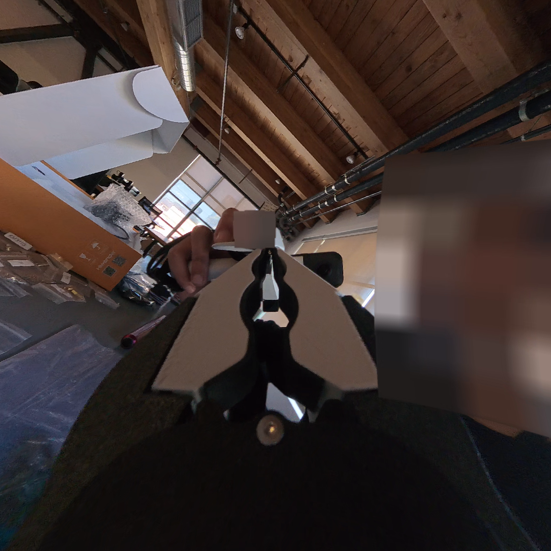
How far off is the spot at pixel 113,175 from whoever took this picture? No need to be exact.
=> 3.8 meters, roughly.
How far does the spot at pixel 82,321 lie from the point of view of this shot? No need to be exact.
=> The camera is 0.3 meters from the spot at pixel 82,321.
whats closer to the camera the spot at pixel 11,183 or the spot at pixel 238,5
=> The spot at pixel 11,183 is nearer.
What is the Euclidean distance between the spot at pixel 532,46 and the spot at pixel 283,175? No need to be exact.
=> Around 3.7 meters.
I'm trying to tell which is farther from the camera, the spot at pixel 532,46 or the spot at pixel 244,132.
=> My answer is the spot at pixel 244,132.
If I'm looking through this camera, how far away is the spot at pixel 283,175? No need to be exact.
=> I'd estimate 4.9 meters.
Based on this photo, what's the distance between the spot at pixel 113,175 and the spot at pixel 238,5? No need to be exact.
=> Straight line: 2.8 meters.
